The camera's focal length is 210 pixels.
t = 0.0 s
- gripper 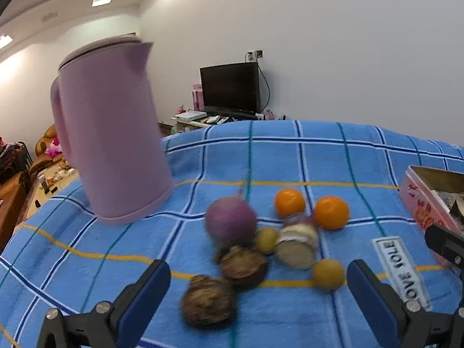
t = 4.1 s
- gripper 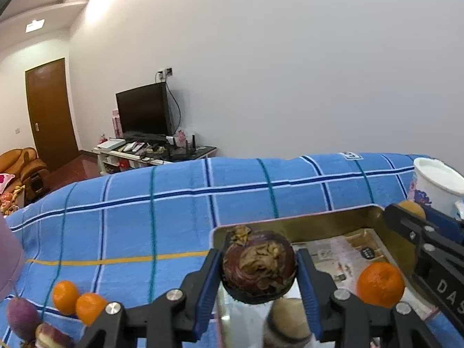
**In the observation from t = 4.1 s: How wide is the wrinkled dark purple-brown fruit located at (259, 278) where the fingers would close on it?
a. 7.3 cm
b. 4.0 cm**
b

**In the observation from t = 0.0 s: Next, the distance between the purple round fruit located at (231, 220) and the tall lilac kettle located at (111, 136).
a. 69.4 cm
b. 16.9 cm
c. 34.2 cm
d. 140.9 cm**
b

